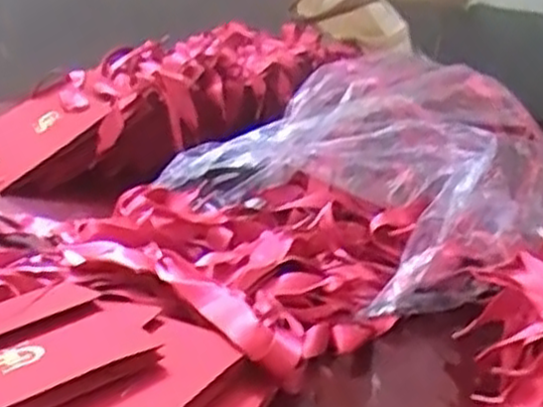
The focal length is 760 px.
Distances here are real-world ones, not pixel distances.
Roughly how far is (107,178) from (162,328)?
36.7cm

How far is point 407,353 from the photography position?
0.65 m

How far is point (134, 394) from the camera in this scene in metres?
0.42

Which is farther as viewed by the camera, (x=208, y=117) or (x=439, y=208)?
(x=208, y=117)

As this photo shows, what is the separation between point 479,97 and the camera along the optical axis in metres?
0.85

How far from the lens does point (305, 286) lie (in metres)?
0.60

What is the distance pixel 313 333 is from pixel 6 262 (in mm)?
250

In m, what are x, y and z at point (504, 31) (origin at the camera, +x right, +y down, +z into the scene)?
(0.408, -0.301, 1.352)

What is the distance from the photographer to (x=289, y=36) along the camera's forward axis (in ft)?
3.61

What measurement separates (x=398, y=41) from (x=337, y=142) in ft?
1.52

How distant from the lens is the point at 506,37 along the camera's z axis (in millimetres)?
1346

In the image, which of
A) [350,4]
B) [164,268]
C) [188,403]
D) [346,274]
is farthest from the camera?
[350,4]

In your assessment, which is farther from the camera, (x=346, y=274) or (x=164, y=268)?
(x=346, y=274)

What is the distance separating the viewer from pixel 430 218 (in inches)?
23.46

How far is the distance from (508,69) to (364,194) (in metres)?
0.70

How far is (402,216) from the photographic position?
70.4 centimetres

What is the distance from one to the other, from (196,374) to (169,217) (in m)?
0.21

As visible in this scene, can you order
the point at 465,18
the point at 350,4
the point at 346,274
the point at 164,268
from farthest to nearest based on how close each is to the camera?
the point at 465,18 → the point at 350,4 → the point at 346,274 → the point at 164,268

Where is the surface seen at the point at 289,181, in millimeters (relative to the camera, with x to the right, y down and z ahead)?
(18, -22, 756)

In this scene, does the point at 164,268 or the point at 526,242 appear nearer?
the point at 164,268

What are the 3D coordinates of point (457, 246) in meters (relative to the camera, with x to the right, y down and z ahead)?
(0.157, 0.037, 0.655)

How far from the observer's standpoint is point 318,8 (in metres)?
1.32

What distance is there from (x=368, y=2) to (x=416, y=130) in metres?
0.53
